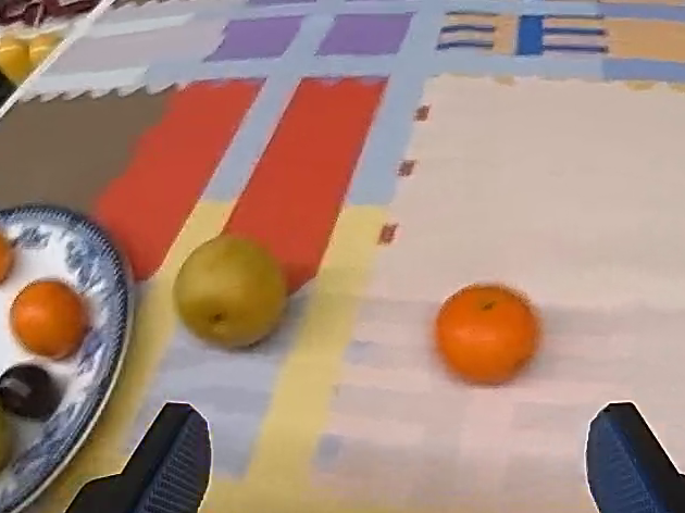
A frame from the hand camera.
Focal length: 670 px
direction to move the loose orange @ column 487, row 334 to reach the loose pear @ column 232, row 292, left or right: left
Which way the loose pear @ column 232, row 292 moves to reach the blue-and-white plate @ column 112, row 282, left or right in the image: left.
